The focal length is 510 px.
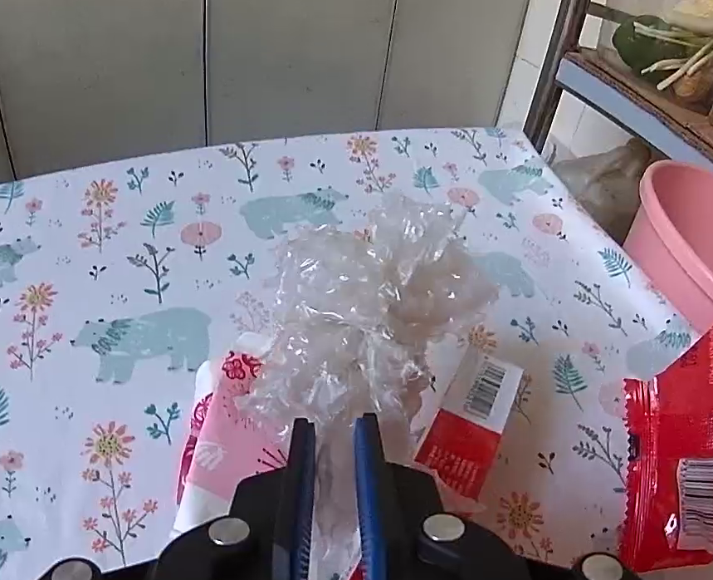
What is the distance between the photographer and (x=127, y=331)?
0.220m

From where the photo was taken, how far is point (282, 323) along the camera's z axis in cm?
15.1

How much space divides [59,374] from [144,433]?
5.2cm

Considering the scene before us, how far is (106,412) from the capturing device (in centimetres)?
18.9

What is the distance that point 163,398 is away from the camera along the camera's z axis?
0.654 ft

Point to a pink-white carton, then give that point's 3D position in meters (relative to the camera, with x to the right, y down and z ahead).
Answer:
(217, 447), at (-0.043, 0.049, 0.149)

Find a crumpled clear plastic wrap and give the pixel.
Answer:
(374, 306)

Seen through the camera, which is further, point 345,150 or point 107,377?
point 345,150

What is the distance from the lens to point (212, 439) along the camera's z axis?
5.92 inches

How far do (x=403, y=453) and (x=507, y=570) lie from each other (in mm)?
65

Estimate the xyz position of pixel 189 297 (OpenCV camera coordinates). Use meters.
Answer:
(-0.081, 0.003, 0.241)

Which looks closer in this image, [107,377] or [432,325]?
[432,325]

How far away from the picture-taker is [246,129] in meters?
1.018

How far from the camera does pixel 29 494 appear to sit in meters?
0.155

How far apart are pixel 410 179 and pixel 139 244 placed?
0.182m

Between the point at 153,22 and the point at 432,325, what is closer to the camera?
the point at 432,325

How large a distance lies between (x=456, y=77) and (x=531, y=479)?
3.768 ft

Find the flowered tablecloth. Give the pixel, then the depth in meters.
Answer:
(9, 322), 0.210 meters

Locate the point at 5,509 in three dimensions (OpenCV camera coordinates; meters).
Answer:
(-0.133, 0.083, 0.148)

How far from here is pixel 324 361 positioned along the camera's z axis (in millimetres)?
141
